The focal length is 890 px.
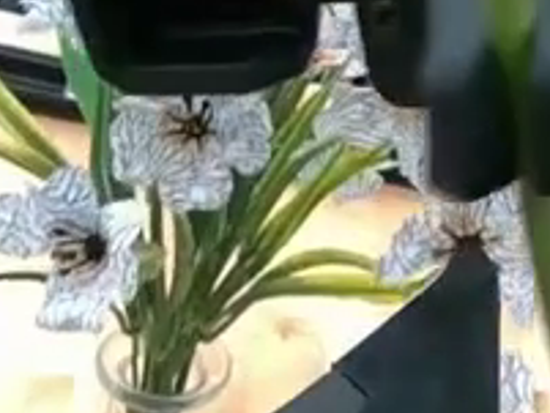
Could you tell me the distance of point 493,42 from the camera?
0.256 feet

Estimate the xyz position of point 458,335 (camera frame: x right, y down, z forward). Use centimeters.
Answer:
(1.7, 1.2, 8.2)

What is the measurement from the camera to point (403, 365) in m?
0.077

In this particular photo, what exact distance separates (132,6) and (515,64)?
10.7 cm

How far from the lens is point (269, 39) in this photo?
0.551 feet

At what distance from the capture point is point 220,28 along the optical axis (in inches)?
6.74

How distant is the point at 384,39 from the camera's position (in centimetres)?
13.3

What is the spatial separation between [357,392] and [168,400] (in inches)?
11.66

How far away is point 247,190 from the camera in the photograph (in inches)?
10.45

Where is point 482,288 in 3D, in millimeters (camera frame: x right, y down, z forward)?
(22, 9, 94)

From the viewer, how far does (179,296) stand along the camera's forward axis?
305 millimetres

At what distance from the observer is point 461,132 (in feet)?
0.253

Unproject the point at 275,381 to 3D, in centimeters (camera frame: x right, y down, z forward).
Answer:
(0.3, 10.7, 57.1)

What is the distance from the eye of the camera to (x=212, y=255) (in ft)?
0.949
